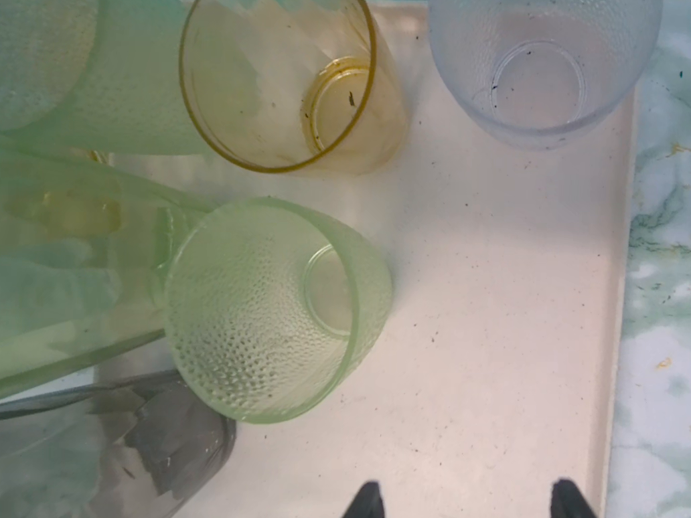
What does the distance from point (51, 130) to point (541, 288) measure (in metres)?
0.197

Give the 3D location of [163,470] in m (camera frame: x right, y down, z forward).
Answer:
(-0.074, 0.086, 0.224)

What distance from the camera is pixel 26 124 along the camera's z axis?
0.581 feet

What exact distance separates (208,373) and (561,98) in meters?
0.186

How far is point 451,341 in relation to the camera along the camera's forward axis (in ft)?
0.724

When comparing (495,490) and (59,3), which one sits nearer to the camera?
(59,3)

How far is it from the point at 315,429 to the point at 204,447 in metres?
0.051

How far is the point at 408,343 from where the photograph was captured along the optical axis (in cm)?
23.0

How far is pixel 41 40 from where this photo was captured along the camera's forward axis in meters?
0.174

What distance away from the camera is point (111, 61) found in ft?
0.566

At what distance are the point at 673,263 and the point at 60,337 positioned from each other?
0.236 metres

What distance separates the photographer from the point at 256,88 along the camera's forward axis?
212 mm

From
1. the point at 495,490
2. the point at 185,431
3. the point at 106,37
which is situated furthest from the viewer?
the point at 185,431

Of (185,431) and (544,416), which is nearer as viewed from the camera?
(544,416)

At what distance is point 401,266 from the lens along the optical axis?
23.0 cm

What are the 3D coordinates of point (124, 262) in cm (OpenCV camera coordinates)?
(-7.4, 0.1, 18.5)

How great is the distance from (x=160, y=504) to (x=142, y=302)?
8.7cm

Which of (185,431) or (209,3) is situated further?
(185,431)

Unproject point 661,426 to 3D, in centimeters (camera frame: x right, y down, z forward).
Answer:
(14.8, 7.5, 18.4)

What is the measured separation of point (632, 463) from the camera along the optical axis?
7.48 inches

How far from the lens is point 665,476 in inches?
7.26

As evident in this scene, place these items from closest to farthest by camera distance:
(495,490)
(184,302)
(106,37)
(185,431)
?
(106,37)
(184,302)
(495,490)
(185,431)

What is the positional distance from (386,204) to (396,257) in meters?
0.026
